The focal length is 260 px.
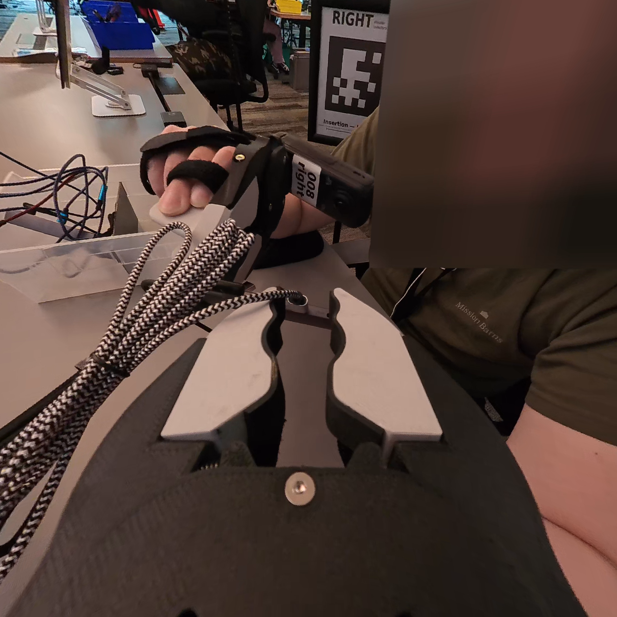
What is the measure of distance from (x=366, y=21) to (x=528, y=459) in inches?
34.33

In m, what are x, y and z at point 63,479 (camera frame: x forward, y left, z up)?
(0.260, 0.246, -0.172)

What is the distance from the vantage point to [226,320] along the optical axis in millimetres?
103

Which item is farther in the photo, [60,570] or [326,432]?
[326,432]

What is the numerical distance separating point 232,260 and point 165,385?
2.49 inches

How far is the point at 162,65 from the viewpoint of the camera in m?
1.350

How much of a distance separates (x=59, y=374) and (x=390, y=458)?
42.6cm

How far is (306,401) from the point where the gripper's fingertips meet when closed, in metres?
0.228

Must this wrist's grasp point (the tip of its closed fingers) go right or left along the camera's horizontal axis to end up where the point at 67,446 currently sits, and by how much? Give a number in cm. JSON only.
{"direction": "left", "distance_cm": 9.3}

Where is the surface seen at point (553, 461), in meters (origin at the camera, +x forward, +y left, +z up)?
(0.217, -0.205, -0.128)

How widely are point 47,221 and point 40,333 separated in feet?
0.546

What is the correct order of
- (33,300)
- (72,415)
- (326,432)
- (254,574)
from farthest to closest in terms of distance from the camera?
1. (33,300)
2. (326,432)
3. (72,415)
4. (254,574)

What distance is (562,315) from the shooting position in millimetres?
232

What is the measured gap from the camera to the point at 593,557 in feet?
0.633

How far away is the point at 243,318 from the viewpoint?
10.4cm

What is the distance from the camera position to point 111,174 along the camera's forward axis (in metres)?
0.458

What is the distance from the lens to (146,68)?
1.199m

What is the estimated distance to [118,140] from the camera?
800 millimetres

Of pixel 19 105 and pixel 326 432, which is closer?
pixel 326 432

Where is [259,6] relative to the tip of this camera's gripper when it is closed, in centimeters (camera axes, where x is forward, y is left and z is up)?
(142.6, 29.5, 181.9)

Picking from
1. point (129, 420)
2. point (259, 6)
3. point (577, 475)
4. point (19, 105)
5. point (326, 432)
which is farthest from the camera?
point (259, 6)

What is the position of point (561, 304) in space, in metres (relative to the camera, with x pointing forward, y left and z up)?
(0.231, -0.226, 0.004)

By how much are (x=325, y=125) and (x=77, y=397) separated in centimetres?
91.4

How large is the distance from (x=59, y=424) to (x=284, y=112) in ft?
12.299

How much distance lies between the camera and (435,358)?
0.424m

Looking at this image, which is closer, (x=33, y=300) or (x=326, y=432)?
(x=326, y=432)

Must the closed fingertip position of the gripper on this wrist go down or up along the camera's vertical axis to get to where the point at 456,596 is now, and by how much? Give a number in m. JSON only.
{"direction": "down", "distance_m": 0.052}
